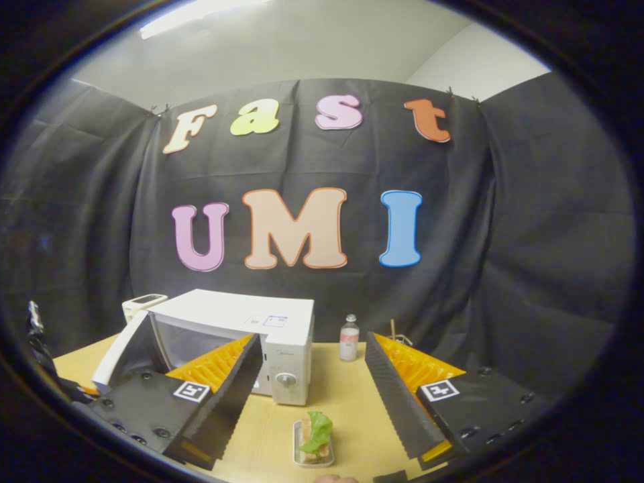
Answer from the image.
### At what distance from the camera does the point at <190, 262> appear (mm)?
804 millimetres

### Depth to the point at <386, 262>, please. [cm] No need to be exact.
80 centimetres

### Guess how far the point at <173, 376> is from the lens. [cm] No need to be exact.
7 centimetres

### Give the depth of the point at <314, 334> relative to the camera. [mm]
789 millimetres

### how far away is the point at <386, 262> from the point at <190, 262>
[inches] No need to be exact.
32 inches

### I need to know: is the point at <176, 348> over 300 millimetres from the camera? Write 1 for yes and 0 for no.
1

